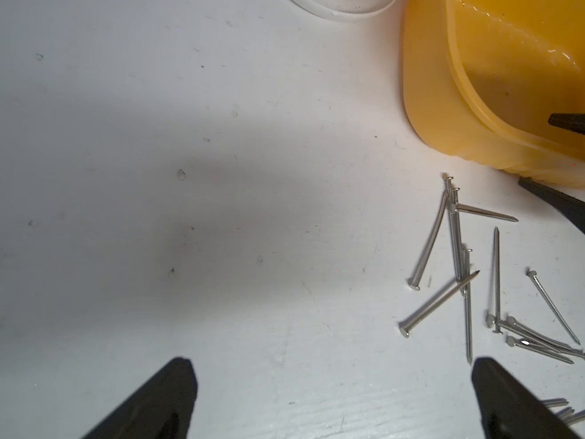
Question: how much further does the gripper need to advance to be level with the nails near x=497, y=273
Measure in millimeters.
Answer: 118 millimeters in the pointing direction.

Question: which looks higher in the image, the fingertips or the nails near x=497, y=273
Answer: The nails near x=497, y=273 is higher in the image.

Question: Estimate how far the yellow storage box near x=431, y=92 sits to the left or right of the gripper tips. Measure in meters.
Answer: Maybe 0.059 meters right.

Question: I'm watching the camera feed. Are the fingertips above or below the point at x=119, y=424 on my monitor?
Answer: The fingertips appear above the point at x=119, y=424 in the photo.

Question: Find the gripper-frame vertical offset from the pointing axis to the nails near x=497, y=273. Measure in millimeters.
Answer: The gripper should go 61 millimeters down.

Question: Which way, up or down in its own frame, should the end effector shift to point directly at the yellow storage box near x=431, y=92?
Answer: The gripper should go up.

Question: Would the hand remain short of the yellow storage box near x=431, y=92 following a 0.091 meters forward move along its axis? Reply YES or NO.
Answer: YES

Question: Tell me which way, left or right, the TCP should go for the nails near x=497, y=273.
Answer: Right for the nails near x=497, y=273.

